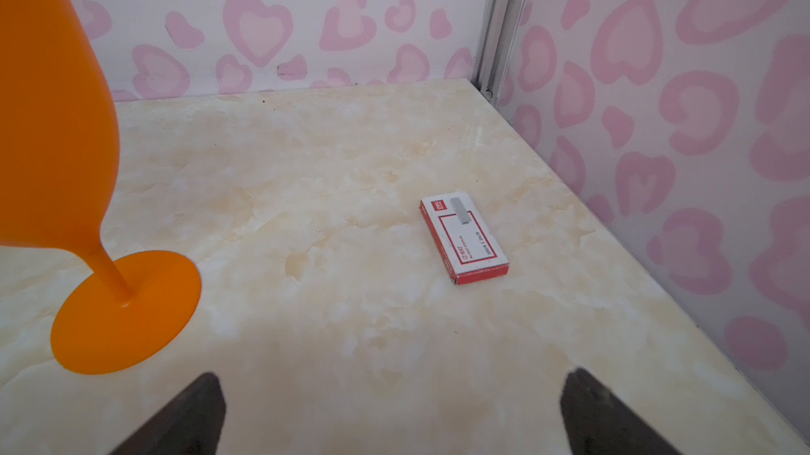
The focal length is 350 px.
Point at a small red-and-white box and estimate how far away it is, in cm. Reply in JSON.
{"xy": [471, 251], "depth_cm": 23.8}
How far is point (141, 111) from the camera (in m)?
0.359
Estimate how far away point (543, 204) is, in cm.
29.6
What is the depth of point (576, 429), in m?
0.089
